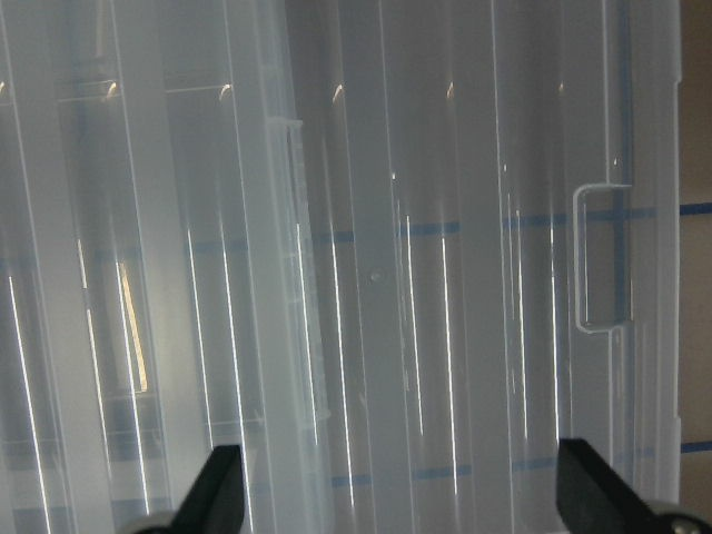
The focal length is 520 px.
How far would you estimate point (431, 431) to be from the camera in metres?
0.497

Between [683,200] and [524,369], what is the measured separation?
0.216 meters

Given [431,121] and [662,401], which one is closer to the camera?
[431,121]

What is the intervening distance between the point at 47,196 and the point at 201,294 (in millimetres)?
157

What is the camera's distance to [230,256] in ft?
1.515

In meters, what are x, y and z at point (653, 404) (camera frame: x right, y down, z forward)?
(0.288, 0.134, 0.503)

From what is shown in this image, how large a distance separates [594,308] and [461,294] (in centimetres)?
12.9

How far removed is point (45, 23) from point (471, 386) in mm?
492

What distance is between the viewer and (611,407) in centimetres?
50.1

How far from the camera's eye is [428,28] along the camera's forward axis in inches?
17.84

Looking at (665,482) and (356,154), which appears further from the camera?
(665,482)

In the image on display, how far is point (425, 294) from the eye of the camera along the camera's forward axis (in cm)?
48.1

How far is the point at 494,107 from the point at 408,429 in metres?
0.310

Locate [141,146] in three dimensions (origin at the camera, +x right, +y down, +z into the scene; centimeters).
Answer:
(-18.7, -10.5, 44.7)

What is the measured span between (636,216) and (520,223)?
110 millimetres

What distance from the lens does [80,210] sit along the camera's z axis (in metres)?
0.451

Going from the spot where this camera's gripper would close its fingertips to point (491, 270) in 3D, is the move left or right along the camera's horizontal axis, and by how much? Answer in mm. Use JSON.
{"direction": "right", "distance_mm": 112}

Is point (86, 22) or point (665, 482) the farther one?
point (665, 482)

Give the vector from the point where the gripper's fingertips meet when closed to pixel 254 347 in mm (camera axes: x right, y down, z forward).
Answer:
(-106, 16, 311)

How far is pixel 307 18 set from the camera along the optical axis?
1.467 ft

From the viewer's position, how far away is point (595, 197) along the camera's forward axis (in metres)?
0.477

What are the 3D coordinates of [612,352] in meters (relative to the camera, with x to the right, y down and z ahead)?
(0.243, 0.081, 0.495)

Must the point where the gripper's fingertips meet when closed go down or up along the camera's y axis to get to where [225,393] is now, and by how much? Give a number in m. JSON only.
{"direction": "down", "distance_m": 0.058}

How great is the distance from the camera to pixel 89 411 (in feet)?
1.543

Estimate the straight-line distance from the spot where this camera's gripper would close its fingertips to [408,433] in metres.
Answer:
0.353
